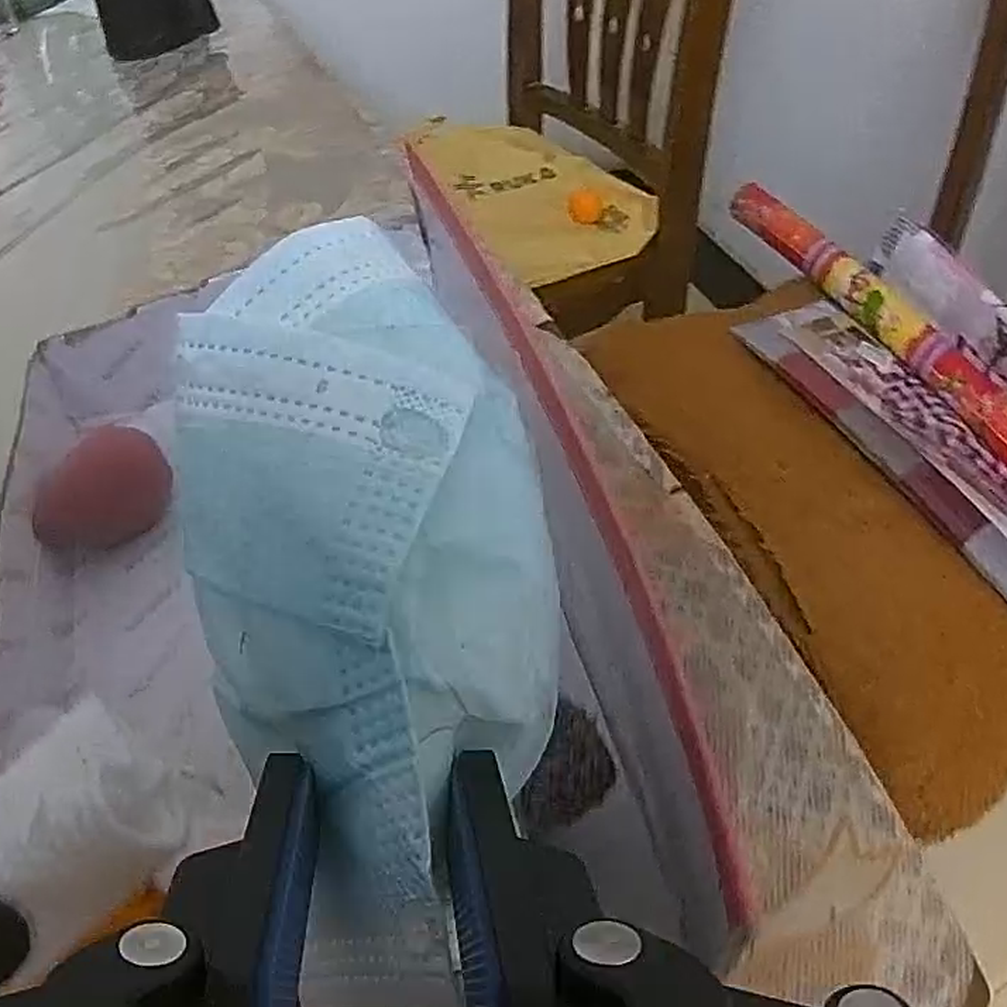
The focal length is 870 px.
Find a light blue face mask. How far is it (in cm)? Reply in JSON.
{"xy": [357, 495], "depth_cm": 11.4}
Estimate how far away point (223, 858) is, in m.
0.095
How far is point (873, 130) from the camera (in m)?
0.843
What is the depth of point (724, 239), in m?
1.276
